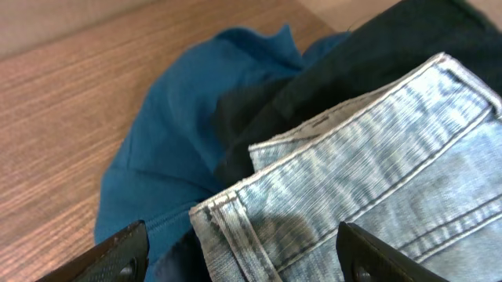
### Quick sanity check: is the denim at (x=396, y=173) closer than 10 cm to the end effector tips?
Yes.

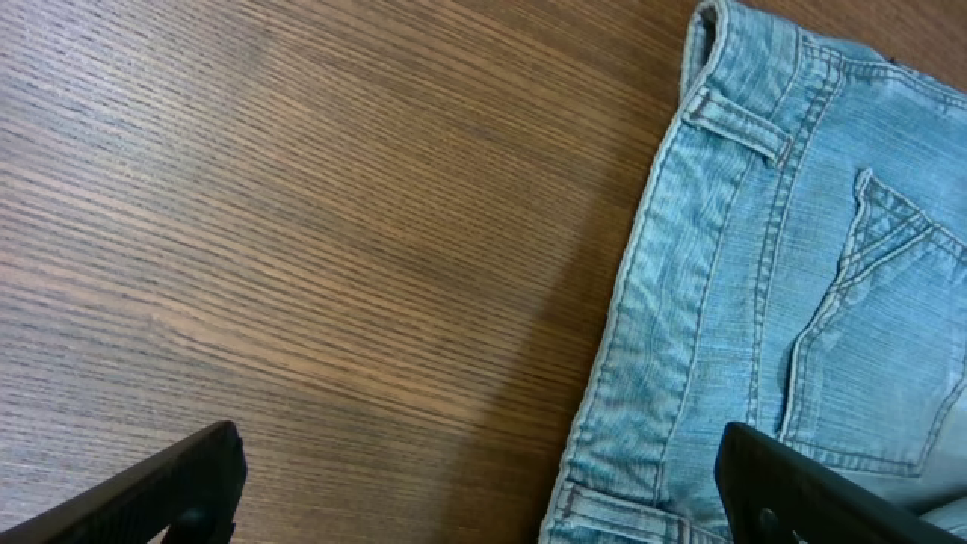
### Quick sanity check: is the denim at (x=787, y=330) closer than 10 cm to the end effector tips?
No.

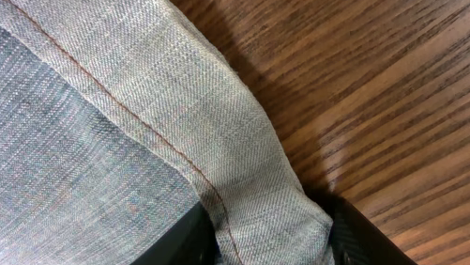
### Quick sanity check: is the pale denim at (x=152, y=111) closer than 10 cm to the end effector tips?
Yes.

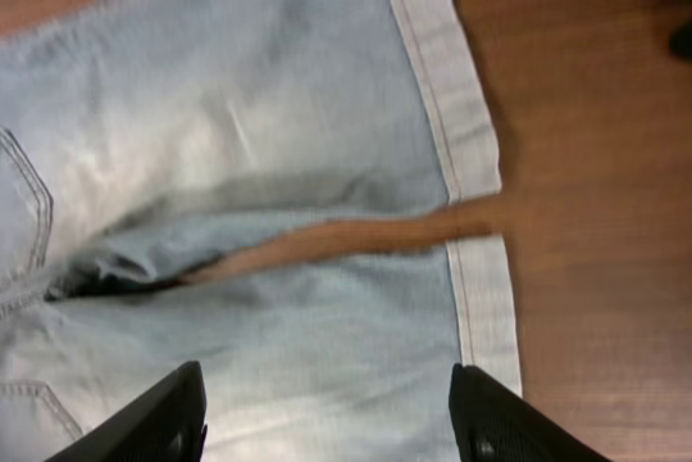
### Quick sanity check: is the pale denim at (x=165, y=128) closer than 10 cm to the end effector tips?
No.

